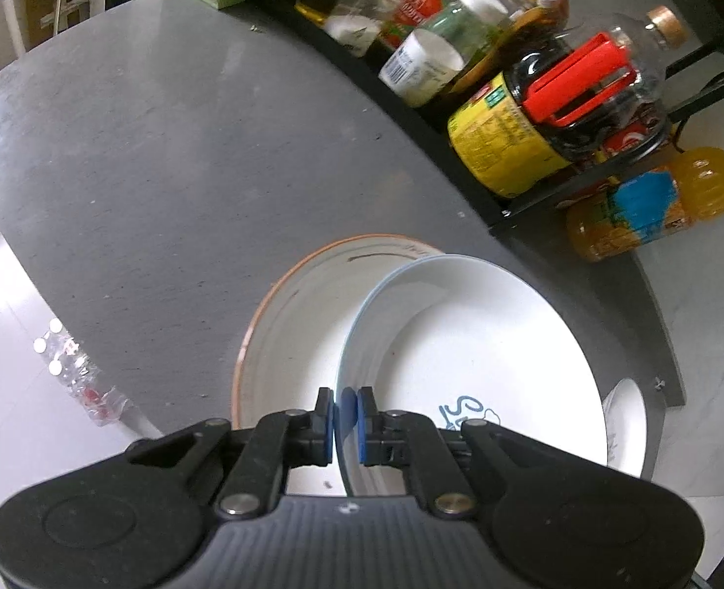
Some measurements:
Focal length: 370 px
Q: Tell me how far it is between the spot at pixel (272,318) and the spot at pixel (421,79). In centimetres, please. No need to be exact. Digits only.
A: 24
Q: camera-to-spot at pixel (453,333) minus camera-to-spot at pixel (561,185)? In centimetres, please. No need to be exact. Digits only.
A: -5
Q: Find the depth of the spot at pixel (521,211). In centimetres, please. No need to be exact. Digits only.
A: 29
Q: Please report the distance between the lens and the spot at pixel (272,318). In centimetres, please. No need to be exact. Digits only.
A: 18
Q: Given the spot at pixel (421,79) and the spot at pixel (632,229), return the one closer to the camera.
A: spot at pixel (421,79)
